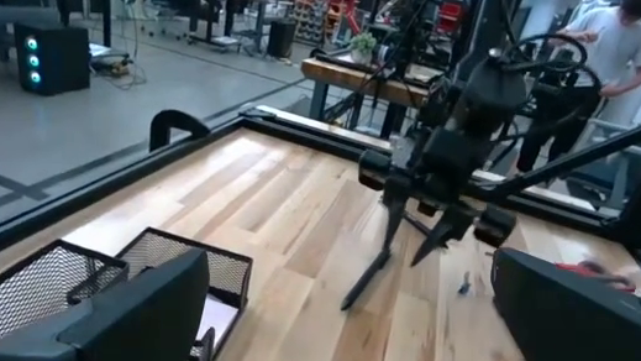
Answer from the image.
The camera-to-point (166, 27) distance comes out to 590 cm.
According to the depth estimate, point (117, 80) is 402 cm from the camera.
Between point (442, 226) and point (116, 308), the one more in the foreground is point (116, 308).
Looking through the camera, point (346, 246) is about 50 cm away.
